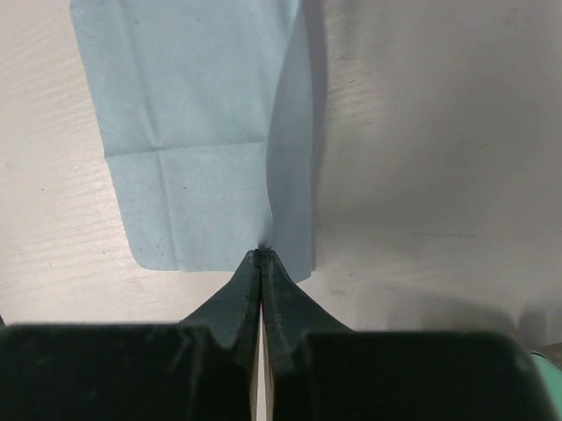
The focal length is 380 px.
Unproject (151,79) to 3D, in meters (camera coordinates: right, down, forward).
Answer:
(-0.058, -0.058, 0.166)

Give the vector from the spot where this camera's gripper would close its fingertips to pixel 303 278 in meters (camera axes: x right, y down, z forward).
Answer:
(0.018, 0.013, 0.029)

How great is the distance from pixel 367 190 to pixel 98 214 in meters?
0.14

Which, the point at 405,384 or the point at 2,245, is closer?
the point at 405,384

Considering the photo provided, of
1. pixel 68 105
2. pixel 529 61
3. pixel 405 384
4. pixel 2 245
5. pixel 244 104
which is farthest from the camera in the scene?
pixel 2 245

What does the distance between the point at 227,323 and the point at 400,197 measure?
0.10 meters

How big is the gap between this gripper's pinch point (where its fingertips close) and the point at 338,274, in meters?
0.04

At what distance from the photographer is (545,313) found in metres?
0.16

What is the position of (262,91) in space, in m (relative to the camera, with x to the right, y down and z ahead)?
(-0.008, -0.048, 0.155)

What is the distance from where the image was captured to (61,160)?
19.2cm

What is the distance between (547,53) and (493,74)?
1.6 centimetres

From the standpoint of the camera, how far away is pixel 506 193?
5.72 inches

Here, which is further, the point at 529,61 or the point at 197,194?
the point at 197,194

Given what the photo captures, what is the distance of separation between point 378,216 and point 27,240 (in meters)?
0.20

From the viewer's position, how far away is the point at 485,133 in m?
0.14

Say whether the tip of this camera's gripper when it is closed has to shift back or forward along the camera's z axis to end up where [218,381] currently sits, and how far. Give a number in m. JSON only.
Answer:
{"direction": "back", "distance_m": 0.108}

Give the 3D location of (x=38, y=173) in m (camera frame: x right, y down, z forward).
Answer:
(-0.131, -0.020, 0.199)

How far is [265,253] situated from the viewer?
0.14 m

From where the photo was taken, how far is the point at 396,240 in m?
0.16

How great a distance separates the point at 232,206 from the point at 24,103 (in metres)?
0.12

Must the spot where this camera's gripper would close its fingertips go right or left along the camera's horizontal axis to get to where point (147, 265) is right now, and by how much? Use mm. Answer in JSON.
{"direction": "left", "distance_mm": 64}

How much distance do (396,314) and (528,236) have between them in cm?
6.1

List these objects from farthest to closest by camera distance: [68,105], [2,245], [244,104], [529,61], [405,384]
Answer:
[2,245] → [68,105] → [244,104] → [529,61] → [405,384]

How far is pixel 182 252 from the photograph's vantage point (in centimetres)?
19.1

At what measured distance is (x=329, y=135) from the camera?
0.15 meters

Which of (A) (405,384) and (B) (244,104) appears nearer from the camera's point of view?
(A) (405,384)

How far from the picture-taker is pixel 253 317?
0.09 m
